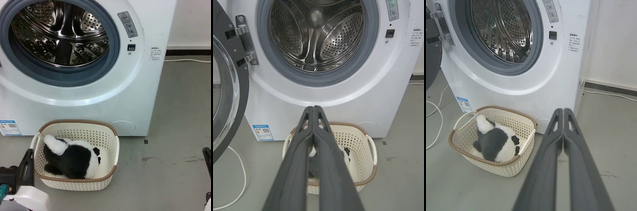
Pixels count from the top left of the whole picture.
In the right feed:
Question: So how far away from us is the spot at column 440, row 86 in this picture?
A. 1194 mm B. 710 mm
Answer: A. 1194 mm

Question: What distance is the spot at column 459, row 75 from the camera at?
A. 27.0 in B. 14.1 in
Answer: A. 27.0 in

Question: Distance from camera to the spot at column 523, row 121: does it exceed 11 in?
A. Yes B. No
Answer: A. Yes

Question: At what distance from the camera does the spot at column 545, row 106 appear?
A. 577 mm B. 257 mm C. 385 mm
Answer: A. 577 mm

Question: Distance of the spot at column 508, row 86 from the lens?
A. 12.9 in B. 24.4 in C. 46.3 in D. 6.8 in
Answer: B. 24.4 in

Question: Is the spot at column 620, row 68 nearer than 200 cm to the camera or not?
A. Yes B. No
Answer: A. Yes

